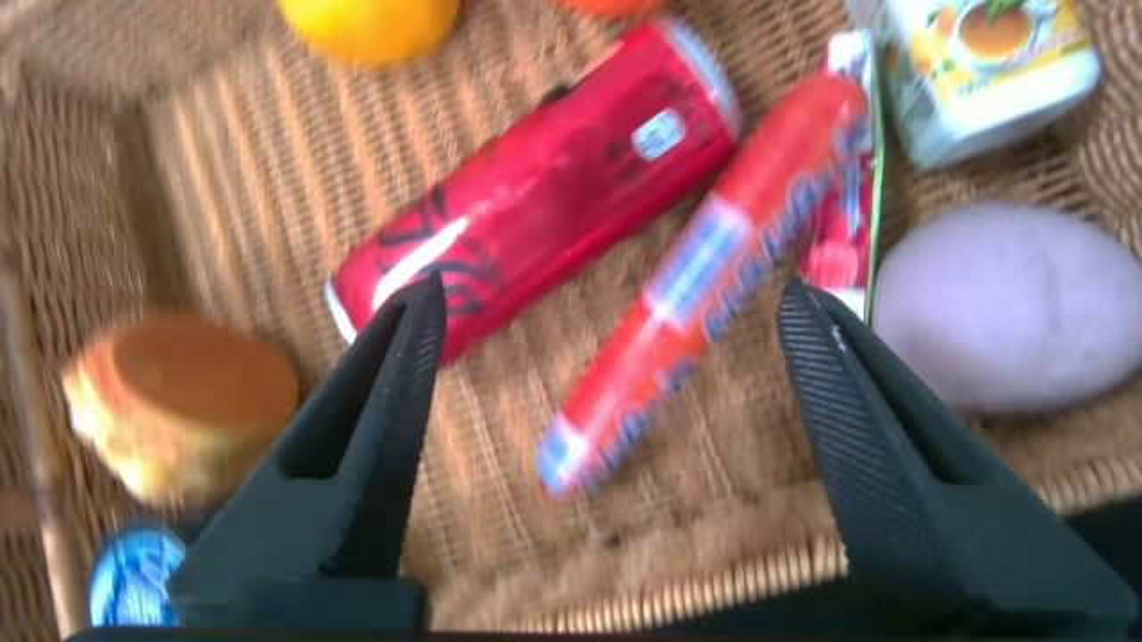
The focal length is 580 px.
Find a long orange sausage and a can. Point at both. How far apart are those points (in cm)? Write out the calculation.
Long orange sausage: at (775, 184), depth ≈ 17.9 cm
Can: at (620, 145), depth ≈ 18.4 cm
Difference in the image plane ≈ 4.9 cm
Depth difference = 18.4 − 17.9 = 0.5 cm
Straight-line distance = √(difference in the image plane² + depth difference²) = √(4.9² + 0.5²) = 4.9 cm
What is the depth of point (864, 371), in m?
0.097
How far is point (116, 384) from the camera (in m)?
0.207
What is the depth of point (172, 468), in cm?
21.2
